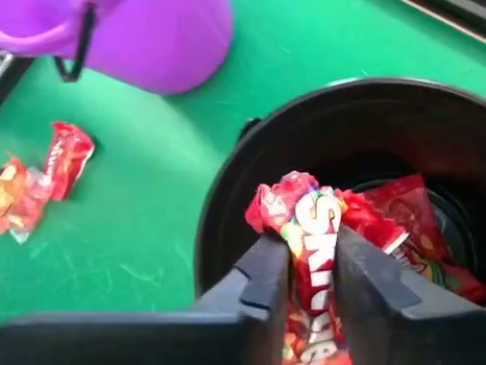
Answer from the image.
Estimate the vertical offset, in the end effector's frame, from the end-effector axis to the black cup. I need it in mm. Answer: up 22 millimeters
Robot, is the red candy packet at x=71, y=147 under 100 millimeters from your finger tips? Yes or no? Answer: no
To grab the black cup, do I steer left or right? Answer: right
Distance from the jaw tips to the black cup along the approach axis, in mm? Answer: 72 millimeters
